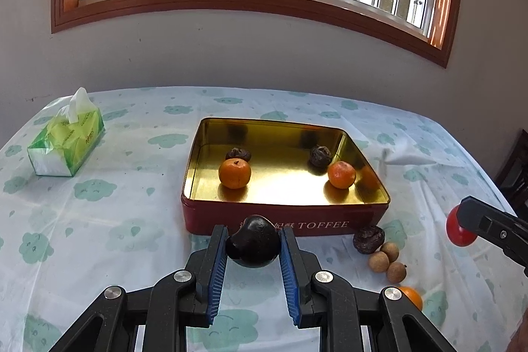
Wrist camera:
If the image is given a quarter turn counterclockwise, would the orange located at (235, 170) end up above or below the wrinkled dark fruit located at (369, 239)?
A) below B) above
A

If fog creeps into the image from the bottom edge, which of the orange located at (235, 170) or the wrinkled dark fruit located at (369, 239) is swallowed first?
A) the orange B) the wrinkled dark fruit
B

Cutting a strip off one side of this photo to lose the orange located at (235, 170) but keep the wrinkled dark fruit located at (369, 239), which side should I cut, right or left?
A) left B) right
A

